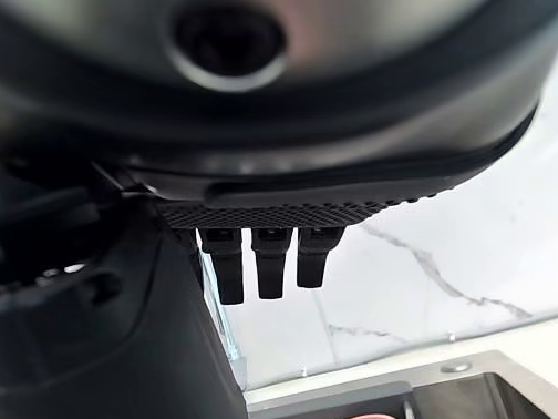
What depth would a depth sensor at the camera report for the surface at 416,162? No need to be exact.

~0.07 meters.

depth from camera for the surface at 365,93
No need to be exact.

~0.06 meters.

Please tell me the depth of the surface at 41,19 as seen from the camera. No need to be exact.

~0.04 meters.

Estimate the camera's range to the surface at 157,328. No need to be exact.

~0.06 meters.

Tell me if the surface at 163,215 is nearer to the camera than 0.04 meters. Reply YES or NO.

NO.

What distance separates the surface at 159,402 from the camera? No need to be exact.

~0.06 meters.

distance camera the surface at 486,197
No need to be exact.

~0.44 meters.

